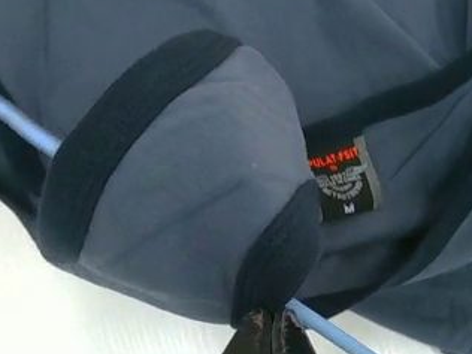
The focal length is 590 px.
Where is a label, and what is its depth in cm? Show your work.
Location: (345, 175)
Edges: (333, 149), (355, 216)
Size in the image = √((355 − 333)² + (216 − 149)²) = 71 px
Real size ≈ 3.6 cm
Depth = focal length × real size ÷ size in the image = 590 × 3.6 ÷ 71 = 29.9 cm
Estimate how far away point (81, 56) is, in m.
0.285
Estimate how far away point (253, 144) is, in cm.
15.4
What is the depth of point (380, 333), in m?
0.334
